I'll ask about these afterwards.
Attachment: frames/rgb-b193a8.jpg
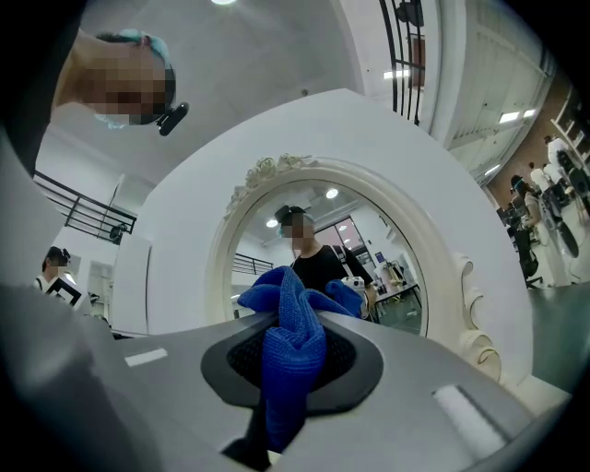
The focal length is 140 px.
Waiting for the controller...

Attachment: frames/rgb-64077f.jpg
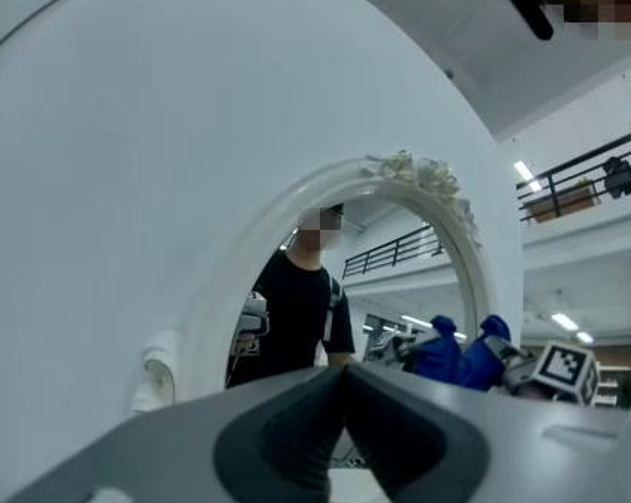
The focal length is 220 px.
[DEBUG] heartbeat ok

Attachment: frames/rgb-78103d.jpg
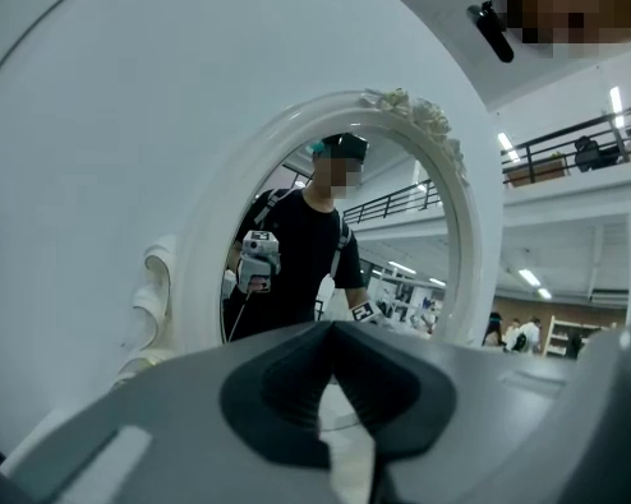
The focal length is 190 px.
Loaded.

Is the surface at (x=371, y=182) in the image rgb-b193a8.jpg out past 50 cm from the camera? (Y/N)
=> N.
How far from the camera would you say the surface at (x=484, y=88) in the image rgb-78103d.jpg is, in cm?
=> 214.0 cm.
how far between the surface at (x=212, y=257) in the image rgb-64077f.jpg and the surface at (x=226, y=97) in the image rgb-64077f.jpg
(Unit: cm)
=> 24.3 cm.
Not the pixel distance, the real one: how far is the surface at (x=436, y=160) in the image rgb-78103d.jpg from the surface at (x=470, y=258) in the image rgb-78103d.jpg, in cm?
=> 23.2 cm.
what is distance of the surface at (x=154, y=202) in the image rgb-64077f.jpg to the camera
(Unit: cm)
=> 23.5 cm.
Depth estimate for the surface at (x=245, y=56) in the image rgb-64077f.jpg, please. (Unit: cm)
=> 33.2 cm.
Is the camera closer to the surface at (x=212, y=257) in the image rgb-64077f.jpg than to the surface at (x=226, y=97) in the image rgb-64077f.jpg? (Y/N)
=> Y.
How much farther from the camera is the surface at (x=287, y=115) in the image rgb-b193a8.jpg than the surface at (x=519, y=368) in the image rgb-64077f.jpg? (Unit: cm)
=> 32.7 cm.
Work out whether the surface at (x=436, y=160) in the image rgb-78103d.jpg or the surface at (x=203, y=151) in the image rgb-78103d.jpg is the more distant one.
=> The surface at (x=436, y=160) in the image rgb-78103d.jpg.
